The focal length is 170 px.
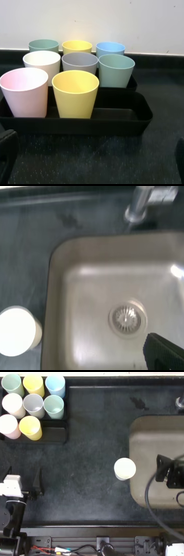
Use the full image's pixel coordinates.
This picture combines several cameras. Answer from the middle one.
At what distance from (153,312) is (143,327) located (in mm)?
55

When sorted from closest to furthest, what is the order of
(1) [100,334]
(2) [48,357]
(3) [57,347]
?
1. (2) [48,357]
2. (3) [57,347]
3. (1) [100,334]

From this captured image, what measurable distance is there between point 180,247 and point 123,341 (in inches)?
12.20

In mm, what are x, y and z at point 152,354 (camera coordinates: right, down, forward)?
(32, 41, 95)

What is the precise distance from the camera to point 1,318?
26.8cm

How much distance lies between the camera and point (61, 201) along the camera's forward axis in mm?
474

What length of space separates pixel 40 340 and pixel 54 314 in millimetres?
129

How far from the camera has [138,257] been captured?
21.55 inches

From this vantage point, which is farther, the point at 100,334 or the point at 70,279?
the point at 70,279

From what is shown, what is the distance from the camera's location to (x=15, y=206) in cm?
46.7

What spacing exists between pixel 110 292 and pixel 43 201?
351 millimetres

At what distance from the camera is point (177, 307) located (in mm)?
545

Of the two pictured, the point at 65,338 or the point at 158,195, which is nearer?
the point at 158,195

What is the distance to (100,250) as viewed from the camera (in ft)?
1.64

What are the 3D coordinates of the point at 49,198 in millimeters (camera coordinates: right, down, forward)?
(-124, -233, 473)

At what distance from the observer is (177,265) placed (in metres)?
0.57

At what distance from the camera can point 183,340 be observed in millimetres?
511
